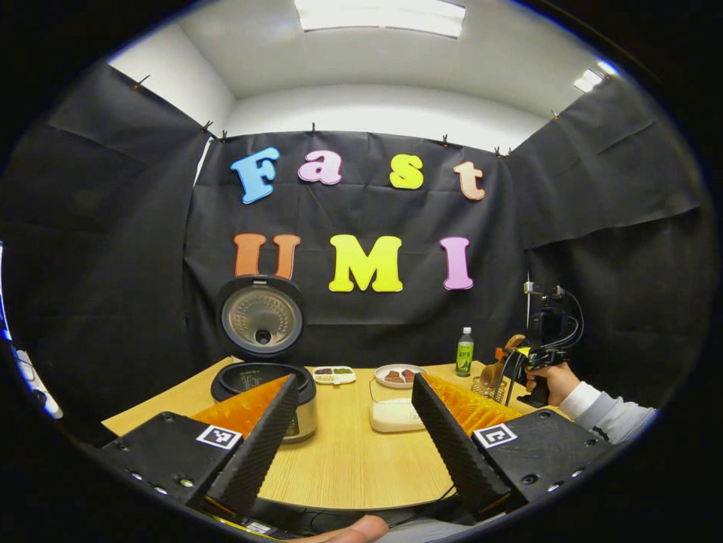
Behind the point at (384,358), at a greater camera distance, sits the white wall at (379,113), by 20.3 cm.
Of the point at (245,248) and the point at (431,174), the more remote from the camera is the point at (431,174).
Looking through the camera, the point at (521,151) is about 112.3 cm away.
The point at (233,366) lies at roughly 45.9 cm from the camera.
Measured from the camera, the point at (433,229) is 116.2 cm away.
